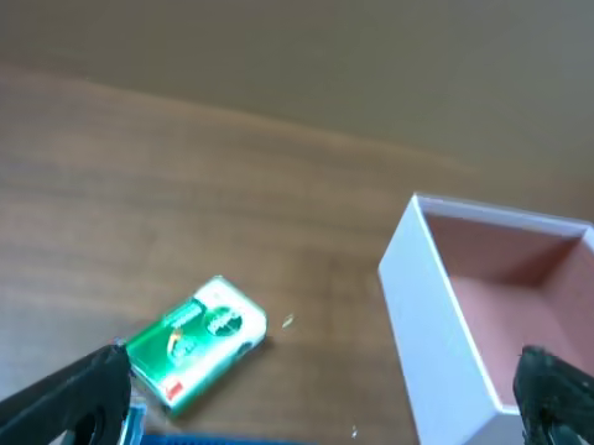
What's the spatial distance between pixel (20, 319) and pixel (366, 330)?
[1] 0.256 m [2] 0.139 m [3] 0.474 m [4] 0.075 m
1
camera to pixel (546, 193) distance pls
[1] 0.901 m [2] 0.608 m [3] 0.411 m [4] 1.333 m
2
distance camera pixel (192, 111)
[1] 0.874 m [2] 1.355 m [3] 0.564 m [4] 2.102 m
3
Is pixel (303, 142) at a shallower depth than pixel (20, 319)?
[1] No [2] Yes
1
